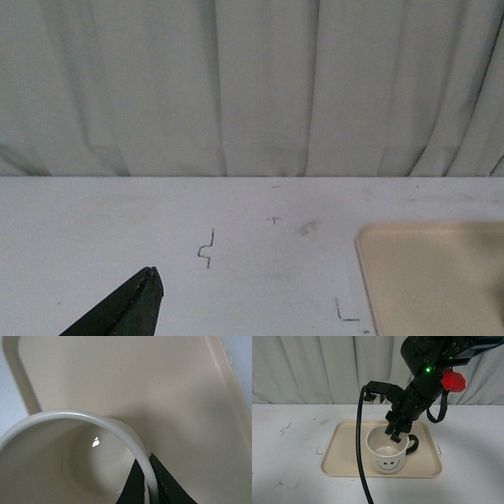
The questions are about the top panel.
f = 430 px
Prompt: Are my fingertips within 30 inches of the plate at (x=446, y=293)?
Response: Yes.

